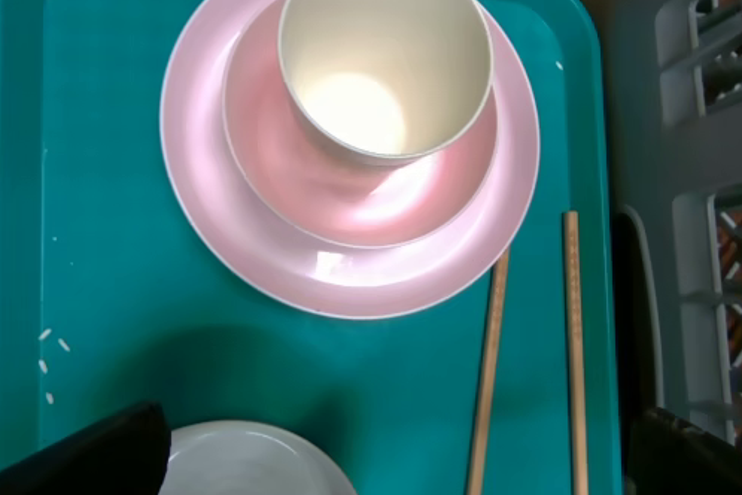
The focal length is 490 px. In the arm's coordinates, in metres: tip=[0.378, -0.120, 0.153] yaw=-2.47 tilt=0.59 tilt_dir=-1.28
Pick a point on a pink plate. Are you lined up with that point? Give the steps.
Pink plate: pixel (338, 282)
Where the gripper would land: (325, 348)
Gap right in the picture ≈ 0.005 m
Gap up in the picture ≈ 0.033 m
Picture right, in the arm's axes = (cos(yaw), sin(yaw)) = (cos(-2.47), sin(-2.47)) = (-0.783, -0.622)
Picture up, in the arm's axes = (-sin(yaw), cos(yaw)) = (0.622, -0.783)
Move = gap right * picture right + gap up * picture up = 0.005 * (-0.783, -0.622) + 0.033 * (0.622, -0.783) = (0.017, -0.029) m
Target = tip + move = (0.378, -0.120) + (0.017, -0.029) = (0.395, -0.149) m
Length of the move = sqrt(0.017^2 + (-0.029)^2) = 0.034 m
Lined up (within 0.02 m)? 0.034 >= 0.02, so no
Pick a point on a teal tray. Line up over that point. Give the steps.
Teal tray: pixel (105, 270)
Where the gripper would land: (325, 348)
Gap right in the picture ≈ -0.102 m
Gap up in the picture ≈ 0.037 m
Picture right, in the arm's axes = (cos(yaw), sin(yaw)) = (cos(-2.47), sin(-2.47)) = (-0.783, -0.622)
Picture up, in the arm's axes = (-sin(yaw), cos(yaw)) = (0.622, -0.783)
Move = gap right * picture right + gap up * picture up = -0.102 * (-0.783, -0.622) + 0.037 * (0.622, -0.783) = (0.103, 0.034) m
Target = tip + move = (0.378, -0.120) + (0.103, 0.034) = (0.481, -0.086) m
Length of the move = sqrt(0.103^2 + 0.034^2) = 0.108 m
Lined up to begin with (within 0.02 m)? 0.108 >= 0.02, so no
